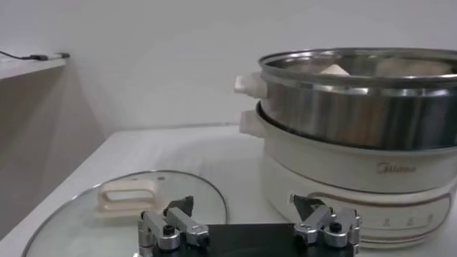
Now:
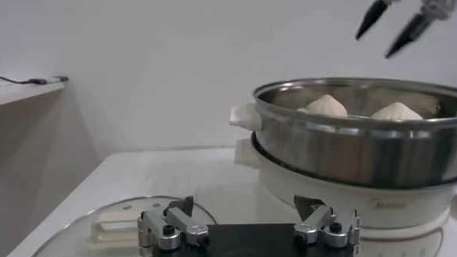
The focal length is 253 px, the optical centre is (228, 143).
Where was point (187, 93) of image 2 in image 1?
[190, 69]
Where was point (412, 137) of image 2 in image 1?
[424, 95]
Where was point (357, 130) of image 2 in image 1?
[367, 90]
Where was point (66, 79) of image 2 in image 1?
[68, 55]
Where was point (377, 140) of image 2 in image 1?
[388, 99]
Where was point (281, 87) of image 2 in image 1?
[287, 58]
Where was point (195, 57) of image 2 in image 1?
[198, 30]
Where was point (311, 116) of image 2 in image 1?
[318, 78]
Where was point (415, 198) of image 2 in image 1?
[425, 161]
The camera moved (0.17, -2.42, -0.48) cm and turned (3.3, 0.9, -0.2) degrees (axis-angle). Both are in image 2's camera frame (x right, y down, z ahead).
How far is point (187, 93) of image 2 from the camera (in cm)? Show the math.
Match in image 1: (190, 69)
Lens distortion: small
With the camera's turn undone = (190, 69) rotated by (-3.3, -0.9, 0.2) degrees = (187, 84)
Disparity in y = 84 − 93 = -9 px, too small to triangulate
Depth ≈ 72.0 cm
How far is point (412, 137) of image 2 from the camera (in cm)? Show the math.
Match in image 1: (424, 95)
Lens distortion: small
With the camera's turn undone = (424, 95) rotated by (-3.3, -0.9, 0.2) degrees = (416, 111)
Disparity in y = 111 − 137 = -26 px
Pixels from centre = 111 − 143 = -32 px
Depth = (focal length × move down − pixels from centre × move ahead) / disparity = (253 × (-2.42) − (-32) × (-0.48)) / (-26) = (-612.26 − 15.36) / (-26) = -627.62 / (-26) = 24.1 cm
